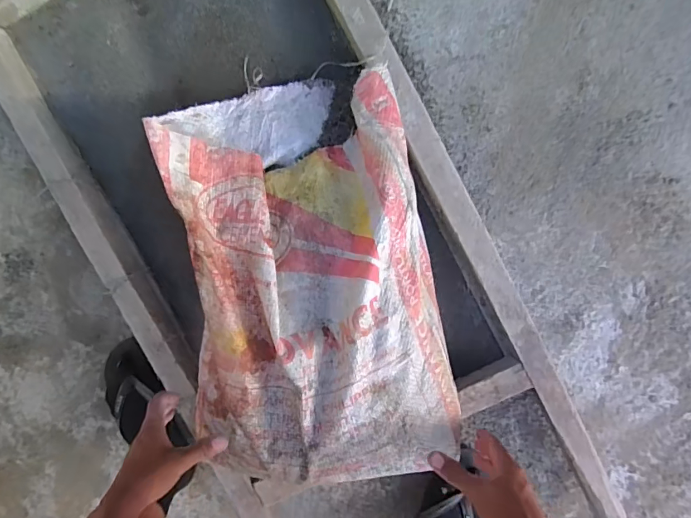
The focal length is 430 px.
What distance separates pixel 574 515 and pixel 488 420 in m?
0.225

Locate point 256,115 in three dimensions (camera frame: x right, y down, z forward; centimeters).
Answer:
(-12.5, -20.0, 59.0)

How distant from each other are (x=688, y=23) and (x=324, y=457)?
77.9 cm

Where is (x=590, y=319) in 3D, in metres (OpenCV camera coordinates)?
(0.380, 0.095, 0.707)

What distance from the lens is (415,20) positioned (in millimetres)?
640

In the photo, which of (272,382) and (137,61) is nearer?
(272,382)

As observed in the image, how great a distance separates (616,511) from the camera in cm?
67.8

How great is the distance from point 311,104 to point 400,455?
1.577ft

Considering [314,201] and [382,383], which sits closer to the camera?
[382,383]

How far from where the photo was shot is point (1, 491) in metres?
0.720

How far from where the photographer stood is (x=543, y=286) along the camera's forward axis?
697 mm

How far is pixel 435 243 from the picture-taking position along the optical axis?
65.5 cm

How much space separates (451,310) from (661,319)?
321mm

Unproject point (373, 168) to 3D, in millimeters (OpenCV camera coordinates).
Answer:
(33, -114, 545)

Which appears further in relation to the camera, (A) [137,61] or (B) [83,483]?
(B) [83,483]

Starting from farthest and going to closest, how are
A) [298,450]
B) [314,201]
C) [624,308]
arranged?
[624,308] > [314,201] > [298,450]

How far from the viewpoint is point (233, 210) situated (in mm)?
529

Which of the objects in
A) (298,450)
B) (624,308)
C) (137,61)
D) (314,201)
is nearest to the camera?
(298,450)

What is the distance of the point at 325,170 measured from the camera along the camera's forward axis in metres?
0.580

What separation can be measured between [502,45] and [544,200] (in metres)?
0.235

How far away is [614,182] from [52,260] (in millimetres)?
890

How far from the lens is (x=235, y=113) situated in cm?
58.6

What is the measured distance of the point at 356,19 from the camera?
0.578 metres
